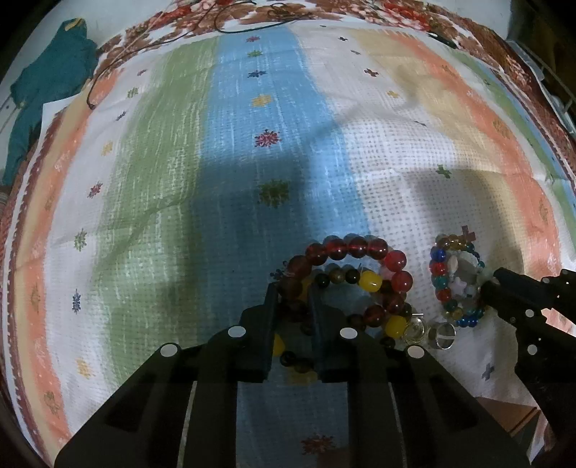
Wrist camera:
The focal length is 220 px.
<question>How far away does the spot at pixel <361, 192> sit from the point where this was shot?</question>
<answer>Around 5.6 in.</answer>
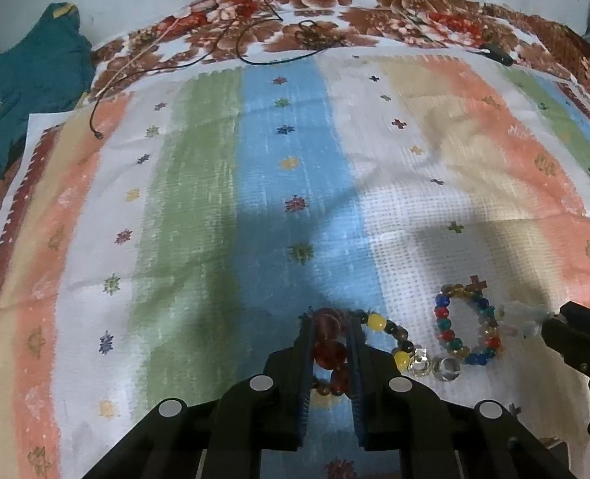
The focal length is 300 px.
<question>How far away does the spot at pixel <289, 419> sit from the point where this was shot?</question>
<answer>Around 2.4 in.</answer>
